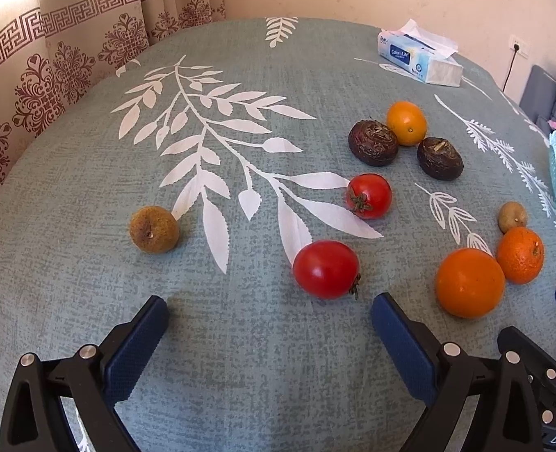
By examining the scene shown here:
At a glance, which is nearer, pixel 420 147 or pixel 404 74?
pixel 420 147

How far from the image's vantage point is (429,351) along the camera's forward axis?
2.53 inches

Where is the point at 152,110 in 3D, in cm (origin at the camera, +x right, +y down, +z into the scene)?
(-12.4, -11.6, 21.0)

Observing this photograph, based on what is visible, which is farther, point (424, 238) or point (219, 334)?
point (424, 238)

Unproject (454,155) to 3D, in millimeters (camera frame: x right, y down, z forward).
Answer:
(135, -53, 152)

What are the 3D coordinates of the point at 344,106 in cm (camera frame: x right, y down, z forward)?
(6.4, -11.3, 21.5)

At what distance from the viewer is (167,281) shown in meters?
0.116

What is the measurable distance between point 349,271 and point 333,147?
11.0 centimetres

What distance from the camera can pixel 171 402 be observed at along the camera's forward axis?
8.1cm

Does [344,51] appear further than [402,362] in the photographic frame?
Yes

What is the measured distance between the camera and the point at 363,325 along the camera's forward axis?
0.343ft

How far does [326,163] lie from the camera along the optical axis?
0.553 feet

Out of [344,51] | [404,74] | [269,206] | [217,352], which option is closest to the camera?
[217,352]

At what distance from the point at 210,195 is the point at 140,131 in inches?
4.44

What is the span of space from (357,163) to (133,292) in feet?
0.536

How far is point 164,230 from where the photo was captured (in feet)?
0.384

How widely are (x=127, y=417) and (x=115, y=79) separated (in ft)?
1.301

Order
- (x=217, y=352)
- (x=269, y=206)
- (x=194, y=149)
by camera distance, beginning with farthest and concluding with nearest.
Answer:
(x=194, y=149) > (x=269, y=206) > (x=217, y=352)

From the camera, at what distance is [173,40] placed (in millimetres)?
365

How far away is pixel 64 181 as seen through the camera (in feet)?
0.491

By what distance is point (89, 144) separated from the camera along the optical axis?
0.177 meters

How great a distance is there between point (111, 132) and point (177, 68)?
0.494 ft

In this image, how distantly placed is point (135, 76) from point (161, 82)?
2.80 inches
